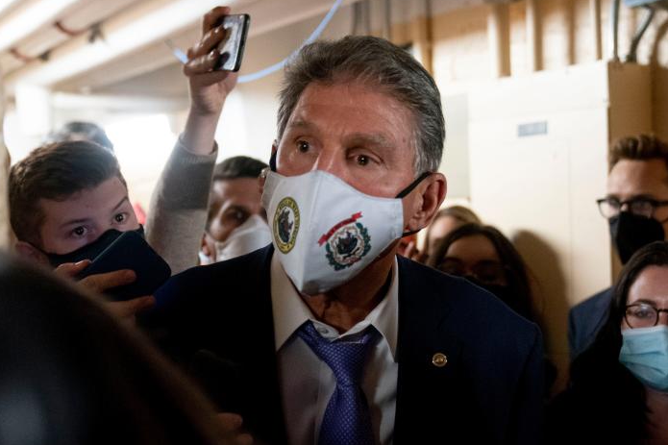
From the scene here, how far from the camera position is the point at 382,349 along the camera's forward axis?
1440 millimetres

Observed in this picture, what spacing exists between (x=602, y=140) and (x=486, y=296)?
240cm

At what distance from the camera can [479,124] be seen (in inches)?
165

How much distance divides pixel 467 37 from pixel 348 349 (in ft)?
12.1

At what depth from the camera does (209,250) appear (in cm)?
303

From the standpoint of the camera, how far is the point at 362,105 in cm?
139

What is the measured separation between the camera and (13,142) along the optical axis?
279 inches

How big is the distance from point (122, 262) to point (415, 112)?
0.54 metres

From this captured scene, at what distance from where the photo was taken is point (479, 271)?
9.91ft

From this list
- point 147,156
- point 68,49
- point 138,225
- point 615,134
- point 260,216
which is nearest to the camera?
point 138,225

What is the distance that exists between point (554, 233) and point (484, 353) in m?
2.59

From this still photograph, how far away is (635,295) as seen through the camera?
2.27 metres

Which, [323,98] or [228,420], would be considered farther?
[323,98]

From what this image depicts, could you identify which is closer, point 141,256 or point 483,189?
point 141,256

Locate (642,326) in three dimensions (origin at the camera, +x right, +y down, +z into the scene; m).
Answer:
(0.81, 0.27, 2.21)

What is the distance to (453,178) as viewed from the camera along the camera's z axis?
184 inches

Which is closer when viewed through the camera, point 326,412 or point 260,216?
point 326,412

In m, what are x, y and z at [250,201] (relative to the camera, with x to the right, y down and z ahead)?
(-0.29, -0.07, 2.93)

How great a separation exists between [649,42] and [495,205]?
102 cm

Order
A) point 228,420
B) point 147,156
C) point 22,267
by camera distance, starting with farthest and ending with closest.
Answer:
1. point 147,156
2. point 228,420
3. point 22,267

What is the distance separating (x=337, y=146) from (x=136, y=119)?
6655 millimetres

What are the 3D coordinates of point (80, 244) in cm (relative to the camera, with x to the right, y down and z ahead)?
(-44, 4, 148)

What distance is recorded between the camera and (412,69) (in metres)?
1.44
